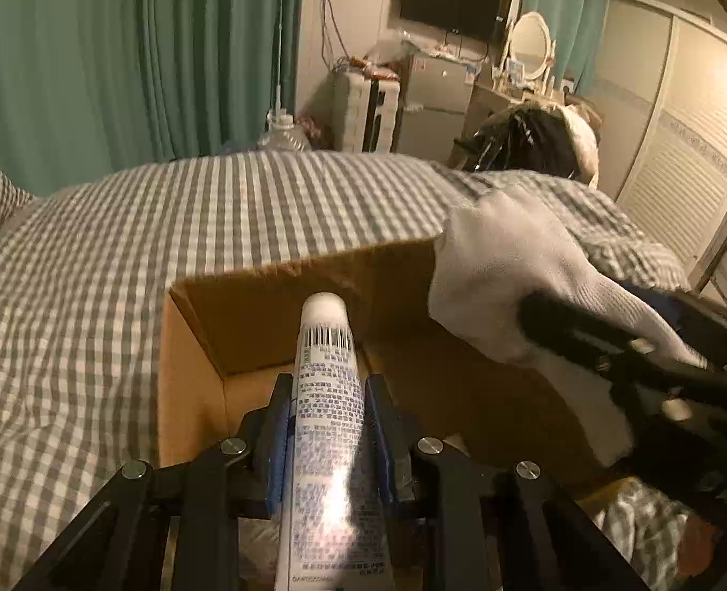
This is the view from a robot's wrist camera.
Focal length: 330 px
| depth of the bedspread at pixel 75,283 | 24.6 centimetres |
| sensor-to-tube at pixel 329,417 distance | 9.4 centimetres |
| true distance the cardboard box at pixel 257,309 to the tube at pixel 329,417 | 11.3 centimetres |
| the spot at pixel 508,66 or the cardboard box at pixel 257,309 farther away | the spot at pixel 508,66 |
